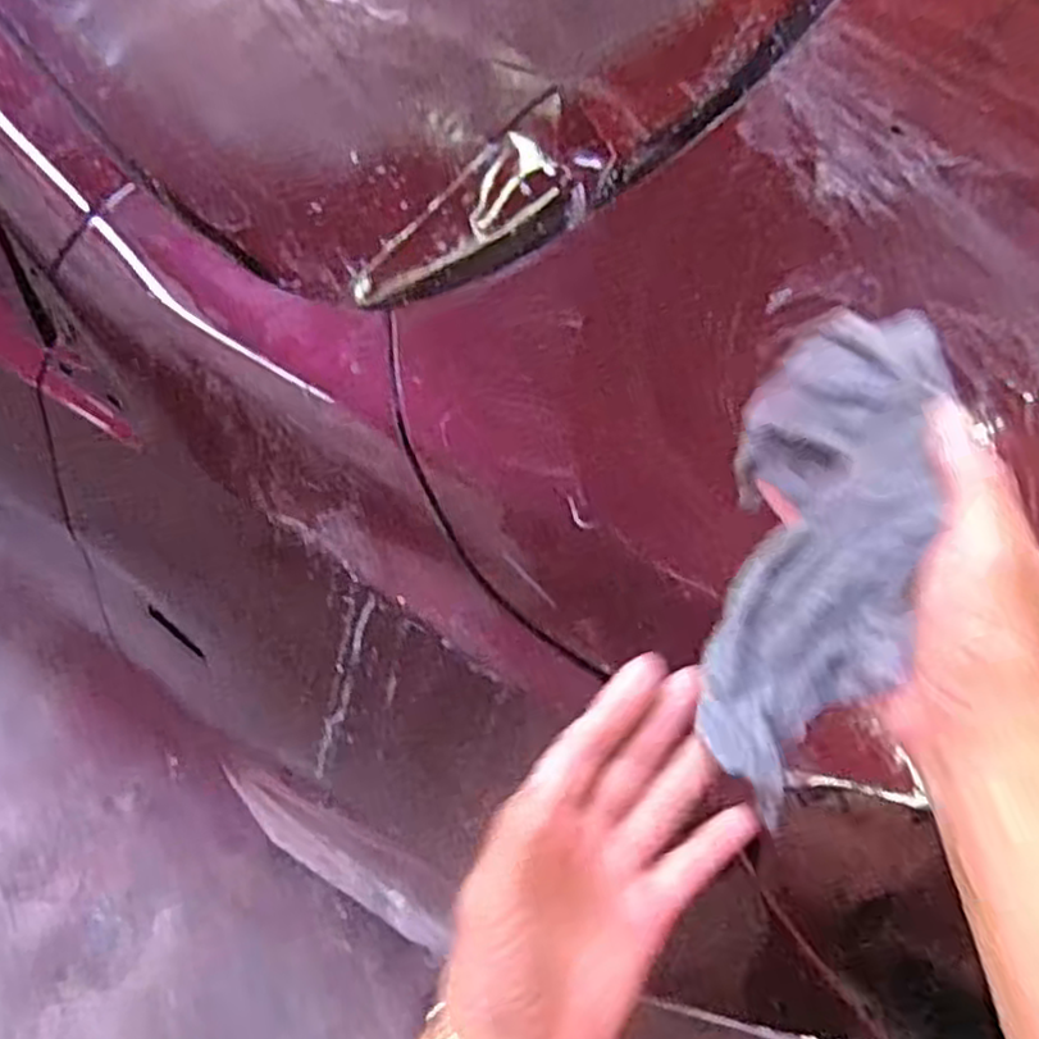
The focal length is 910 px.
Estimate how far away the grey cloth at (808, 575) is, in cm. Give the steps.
Edge pixels: (858, 314), (772, 829)
True span ≈ 24.4 cm
Span in pixels = √((858 - 772)² + (829 - 314)²) = 522 px
Distance from the camera = focal length · true span / span in pixels = 910 · 24.4 / 522 = 42.5 cm
